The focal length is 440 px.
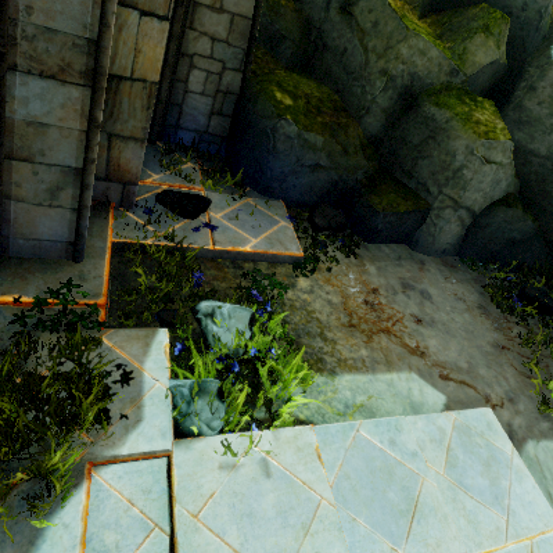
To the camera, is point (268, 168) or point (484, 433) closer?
point (484, 433)

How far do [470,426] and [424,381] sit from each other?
2.08 ft

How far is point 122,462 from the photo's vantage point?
3.36m

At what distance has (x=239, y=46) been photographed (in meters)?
5.77

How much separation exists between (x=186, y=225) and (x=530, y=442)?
14.8 ft

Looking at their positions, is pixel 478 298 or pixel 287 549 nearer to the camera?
pixel 287 549

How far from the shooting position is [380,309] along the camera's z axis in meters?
5.62

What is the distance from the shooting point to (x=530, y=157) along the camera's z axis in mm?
6304

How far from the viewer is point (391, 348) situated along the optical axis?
5177mm

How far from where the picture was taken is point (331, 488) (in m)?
3.64

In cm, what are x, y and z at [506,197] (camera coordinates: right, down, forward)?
(360, -123, 643)

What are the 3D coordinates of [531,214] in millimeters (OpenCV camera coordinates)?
(4105, -1000, 6609)

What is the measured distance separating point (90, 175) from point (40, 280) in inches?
40.4

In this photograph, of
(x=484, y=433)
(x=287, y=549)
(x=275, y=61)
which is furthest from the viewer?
(x=275, y=61)

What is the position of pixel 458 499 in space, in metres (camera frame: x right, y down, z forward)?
(1.58, 1.88, 3.94)

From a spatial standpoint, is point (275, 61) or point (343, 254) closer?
point (343, 254)

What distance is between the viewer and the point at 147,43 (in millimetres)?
4030

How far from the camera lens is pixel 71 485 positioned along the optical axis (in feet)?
10.4

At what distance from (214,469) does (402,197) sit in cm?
442

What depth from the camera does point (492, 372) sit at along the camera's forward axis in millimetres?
5364

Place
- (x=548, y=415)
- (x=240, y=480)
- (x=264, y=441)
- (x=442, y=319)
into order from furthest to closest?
(x=442, y=319)
(x=548, y=415)
(x=264, y=441)
(x=240, y=480)

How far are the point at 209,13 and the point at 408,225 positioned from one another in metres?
3.98

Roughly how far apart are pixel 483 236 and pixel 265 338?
434cm
